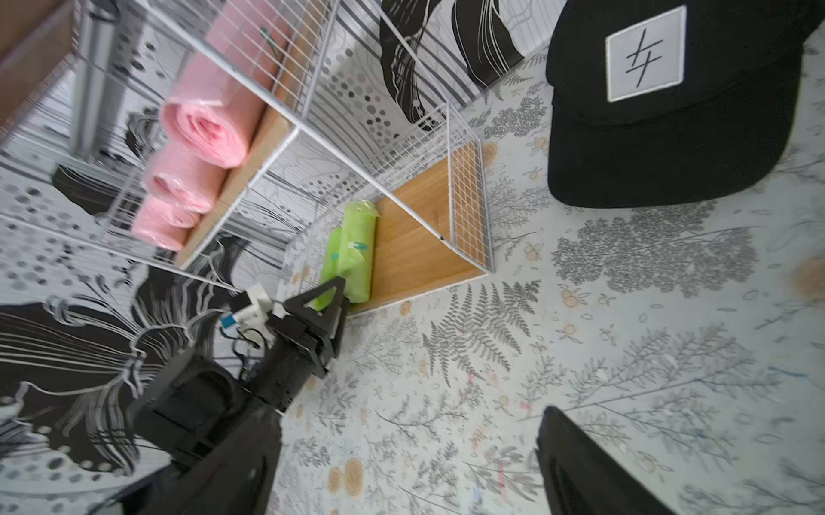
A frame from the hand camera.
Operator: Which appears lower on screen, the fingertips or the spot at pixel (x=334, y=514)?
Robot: the spot at pixel (x=334, y=514)
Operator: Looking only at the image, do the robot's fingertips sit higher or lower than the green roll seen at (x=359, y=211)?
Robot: lower
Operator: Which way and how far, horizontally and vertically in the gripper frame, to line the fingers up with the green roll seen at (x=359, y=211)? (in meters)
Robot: 0.086 left, 0.064 down
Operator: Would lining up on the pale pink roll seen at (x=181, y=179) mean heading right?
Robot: no
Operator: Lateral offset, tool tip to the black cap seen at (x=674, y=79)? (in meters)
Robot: 0.208 right
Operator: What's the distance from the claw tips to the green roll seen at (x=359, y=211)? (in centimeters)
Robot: 41.6
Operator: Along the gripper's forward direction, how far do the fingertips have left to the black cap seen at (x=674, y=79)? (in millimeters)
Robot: 201
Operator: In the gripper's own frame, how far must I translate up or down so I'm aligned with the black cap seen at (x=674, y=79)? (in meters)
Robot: 0.103 up
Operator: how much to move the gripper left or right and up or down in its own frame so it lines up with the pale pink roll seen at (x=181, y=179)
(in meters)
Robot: 0.176 left, 0.039 up
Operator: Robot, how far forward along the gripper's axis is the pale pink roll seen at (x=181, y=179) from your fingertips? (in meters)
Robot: 0.159
